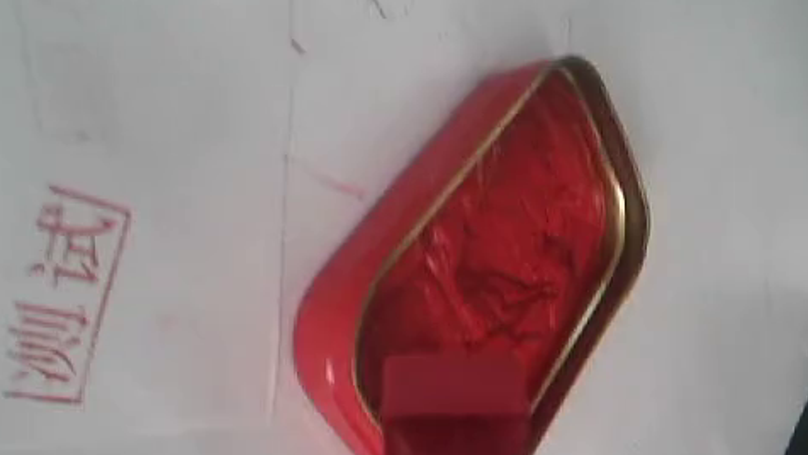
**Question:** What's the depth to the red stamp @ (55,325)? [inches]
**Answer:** Approx. 6.2 inches.

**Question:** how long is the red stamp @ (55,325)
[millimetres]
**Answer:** Approx. 39 millimetres.

